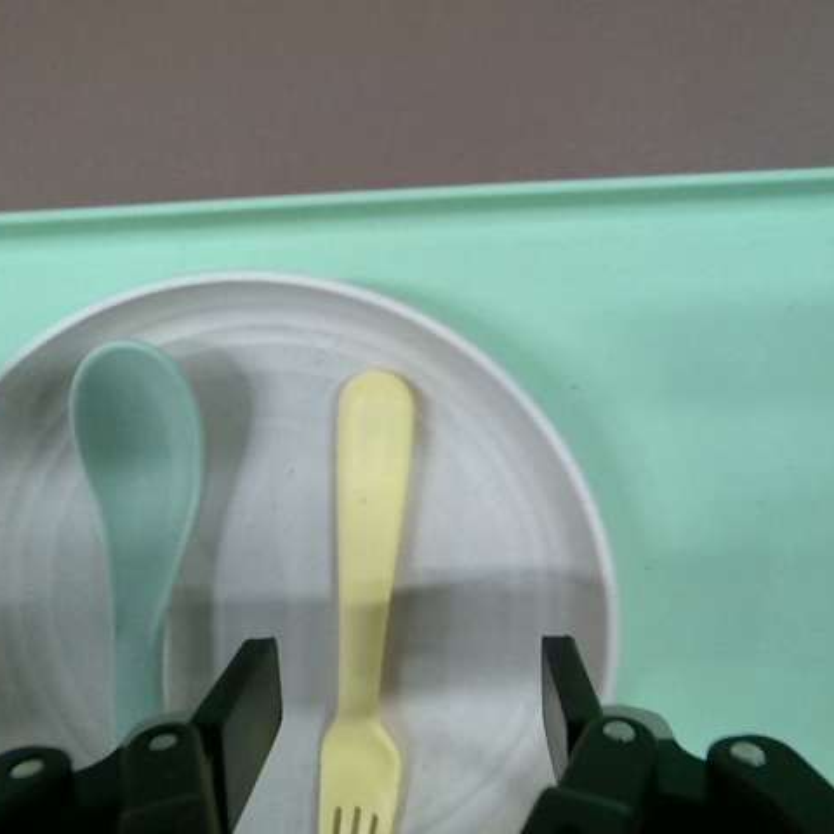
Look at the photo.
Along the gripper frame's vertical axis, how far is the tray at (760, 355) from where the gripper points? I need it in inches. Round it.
The up/down offset of the tray at (760, 355) from the tool axis, in gripper coordinates, is 3 in up.
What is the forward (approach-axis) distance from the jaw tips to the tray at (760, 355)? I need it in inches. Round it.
The forward distance from the fingertips along the tool axis to the tray at (760, 355) is 2 in.
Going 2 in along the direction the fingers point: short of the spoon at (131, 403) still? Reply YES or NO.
NO.
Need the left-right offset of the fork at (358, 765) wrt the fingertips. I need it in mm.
To line the gripper up with the fork at (358, 765), it needs to move 18 mm to the left.
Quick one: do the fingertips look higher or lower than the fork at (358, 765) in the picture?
The fingertips are higher in the picture.
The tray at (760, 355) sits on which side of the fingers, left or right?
Horizontally, the tray at (760, 355) is offset from the gripper to the right.
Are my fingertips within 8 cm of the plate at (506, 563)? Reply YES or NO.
YES.
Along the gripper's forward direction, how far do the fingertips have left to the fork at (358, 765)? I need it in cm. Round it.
The forward offset of the fork at (358, 765) from the gripper's fingertips along the approach axis is 3 cm.
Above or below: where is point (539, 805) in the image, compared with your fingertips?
In the image, point (539, 805) is below the fingertips.
